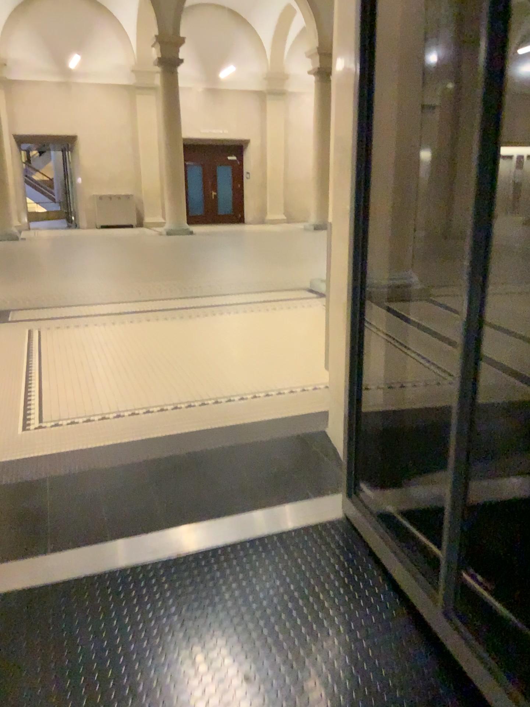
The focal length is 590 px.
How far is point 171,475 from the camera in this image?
2.57 m

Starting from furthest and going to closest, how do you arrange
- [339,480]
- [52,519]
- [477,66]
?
[339,480] > [52,519] > [477,66]

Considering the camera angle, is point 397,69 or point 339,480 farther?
point 339,480

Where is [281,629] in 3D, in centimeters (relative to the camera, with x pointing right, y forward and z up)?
(5, 169, -82)

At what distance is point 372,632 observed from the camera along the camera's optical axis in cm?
168

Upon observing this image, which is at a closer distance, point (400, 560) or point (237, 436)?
point (400, 560)

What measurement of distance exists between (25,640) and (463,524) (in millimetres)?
1241

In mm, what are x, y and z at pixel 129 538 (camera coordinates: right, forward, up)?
(-472, 2068, -678)

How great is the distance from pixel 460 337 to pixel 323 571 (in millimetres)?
906

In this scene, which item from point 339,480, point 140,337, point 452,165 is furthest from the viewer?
point 140,337

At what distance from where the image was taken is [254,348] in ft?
15.0

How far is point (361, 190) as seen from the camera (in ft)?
6.33

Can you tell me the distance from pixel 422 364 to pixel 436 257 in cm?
34

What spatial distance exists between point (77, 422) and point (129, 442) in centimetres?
39

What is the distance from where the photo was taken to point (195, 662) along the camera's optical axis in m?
1.58

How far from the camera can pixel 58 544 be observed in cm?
206

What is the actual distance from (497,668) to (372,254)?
122 centimetres

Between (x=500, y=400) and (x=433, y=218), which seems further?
(x=433, y=218)

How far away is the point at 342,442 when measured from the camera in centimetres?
253

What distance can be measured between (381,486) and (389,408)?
315mm

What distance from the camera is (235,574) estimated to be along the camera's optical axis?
6.29 ft

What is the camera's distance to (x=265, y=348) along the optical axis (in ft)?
15.0

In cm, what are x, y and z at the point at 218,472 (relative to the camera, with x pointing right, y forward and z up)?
(-20, 260, -56)
